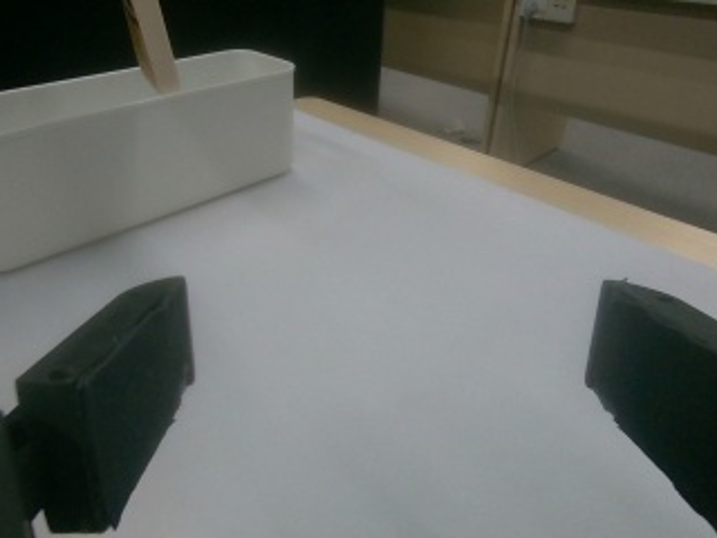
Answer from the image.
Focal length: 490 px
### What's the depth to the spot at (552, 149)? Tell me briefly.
Approximately 87.6 inches.

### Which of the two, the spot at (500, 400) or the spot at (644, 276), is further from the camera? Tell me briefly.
The spot at (644, 276) is further.

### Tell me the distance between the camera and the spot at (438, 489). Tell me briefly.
8.3 inches from the camera.

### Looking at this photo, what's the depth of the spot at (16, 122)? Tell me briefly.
Roughly 14.2 inches.

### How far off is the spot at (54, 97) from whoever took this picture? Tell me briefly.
That's 14.7 inches.

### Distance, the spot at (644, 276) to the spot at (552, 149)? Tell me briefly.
Close to 82.0 inches.

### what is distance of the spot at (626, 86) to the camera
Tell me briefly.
Somewhere near 56.8 inches.

